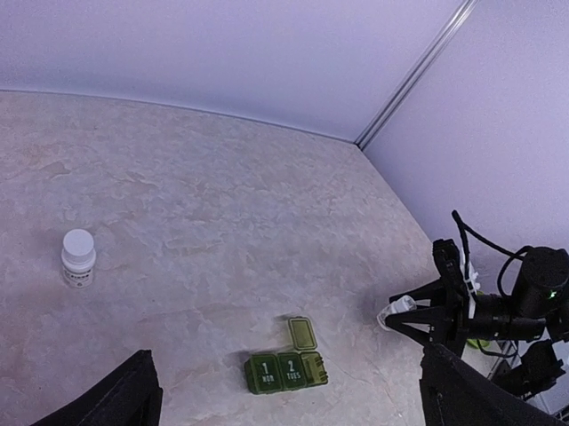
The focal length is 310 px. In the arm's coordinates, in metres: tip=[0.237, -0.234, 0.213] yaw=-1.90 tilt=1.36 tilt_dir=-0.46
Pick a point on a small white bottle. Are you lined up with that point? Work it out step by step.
Small white bottle: pixel (77, 253)
Spot straight below the gripper: below the picture
Error right in the picture ≈ -0.117 m
Error up in the picture ≈ 0.110 m
Picture right, in the arm's axes = (cos(yaw), sin(yaw)) = (cos(-1.90), sin(-1.90)) = (-0.323, -0.946)
Picture up, in the arm's axes = (-sin(yaw), cos(yaw)) = (0.946, -0.323)
Move = error right × picture right + error up × picture up = -0.117 × (-0.323, -0.946) + 0.110 × (0.946, -0.323) = (0.142, 0.075) m
Goal = tip + move = (0.237, -0.234) + (0.142, 0.075) = (0.379, -0.159) m
Distance to move = √(0.142² + 0.075²) = 0.161 m
Lined up (within 0.02 m)? 0.161 ≥ 0.02, so no
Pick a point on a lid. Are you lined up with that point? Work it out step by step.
Lid: pixel (299, 324)
Spot straight below the gripper: below the picture
Error right in the picture ≈ 0.123 m
Error up in the picture ≈ 0.142 m
Picture right, in the arm's axes = (cos(yaw), sin(yaw)) = (cos(-1.90), sin(-1.90)) = (-0.323, -0.946)
Picture up, in the arm's axes = (-sin(yaw), cos(yaw)) = (0.946, -0.323)
Move = error right × picture right + error up × picture up = 0.123 × (-0.323, -0.946) + 0.142 × (0.946, -0.323) = (0.095, -0.162) m
Goal = tip + move = (0.237, -0.234) + (0.095, -0.162) = (0.332, -0.396) m
Distance to move = √(0.095² + (-0.162)²) = 0.188 m
Lined up (within 0.02 m)? 0.188 ≥ 0.02, so no
